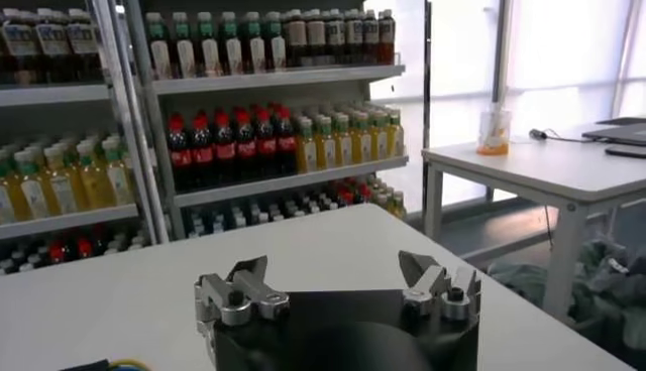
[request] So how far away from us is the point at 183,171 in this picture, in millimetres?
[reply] 1099 mm
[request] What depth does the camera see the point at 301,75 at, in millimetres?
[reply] 1143 mm
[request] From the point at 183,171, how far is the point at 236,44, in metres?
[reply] 0.456 m
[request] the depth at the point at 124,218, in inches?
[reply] 48.7 in
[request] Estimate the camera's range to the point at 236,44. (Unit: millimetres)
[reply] 1084 mm
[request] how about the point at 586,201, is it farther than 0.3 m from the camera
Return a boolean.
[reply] true
